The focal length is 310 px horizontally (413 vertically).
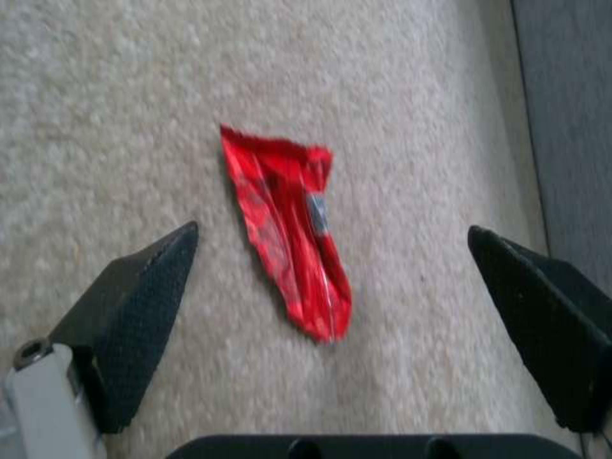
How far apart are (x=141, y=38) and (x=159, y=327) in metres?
0.113

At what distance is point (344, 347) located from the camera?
17.5 cm

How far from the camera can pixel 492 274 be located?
10.7cm

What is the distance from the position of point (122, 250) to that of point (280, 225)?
0.069 meters

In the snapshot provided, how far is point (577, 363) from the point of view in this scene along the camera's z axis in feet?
0.240

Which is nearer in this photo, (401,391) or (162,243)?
(162,243)

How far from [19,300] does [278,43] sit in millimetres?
165

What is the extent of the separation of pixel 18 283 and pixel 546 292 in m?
0.164

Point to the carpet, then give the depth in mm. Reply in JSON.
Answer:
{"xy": [96, 95], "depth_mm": 131}

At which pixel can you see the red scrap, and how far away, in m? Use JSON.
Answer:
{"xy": [287, 233], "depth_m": 0.156}

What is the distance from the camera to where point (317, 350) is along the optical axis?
0.541ft

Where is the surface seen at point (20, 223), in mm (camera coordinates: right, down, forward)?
(-101, -1, 108)

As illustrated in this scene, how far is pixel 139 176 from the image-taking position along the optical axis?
0.438 feet

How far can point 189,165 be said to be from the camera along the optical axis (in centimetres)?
14.7

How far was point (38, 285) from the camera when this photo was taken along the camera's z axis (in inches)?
4.19

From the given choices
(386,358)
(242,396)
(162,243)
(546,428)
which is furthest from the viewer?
(546,428)

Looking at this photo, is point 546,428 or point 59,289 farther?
point 546,428

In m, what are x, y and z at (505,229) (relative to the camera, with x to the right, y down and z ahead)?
(0.214, 0.001, 0.334)

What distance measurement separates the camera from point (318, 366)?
163 millimetres
